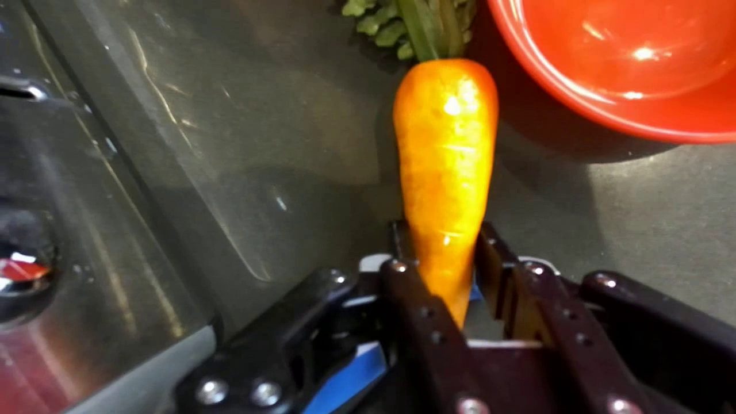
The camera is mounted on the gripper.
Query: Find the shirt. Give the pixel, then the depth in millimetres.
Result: No shirt in view, so I can't say.
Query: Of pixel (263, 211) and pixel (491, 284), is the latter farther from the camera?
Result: no
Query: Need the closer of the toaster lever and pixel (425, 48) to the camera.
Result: I can't see the toaster lever here.
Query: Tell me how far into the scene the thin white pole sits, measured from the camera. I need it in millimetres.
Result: This image doesn't seem to have a thin white pole in it.
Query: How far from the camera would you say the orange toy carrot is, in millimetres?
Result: It's roughly 149 mm from the lens.
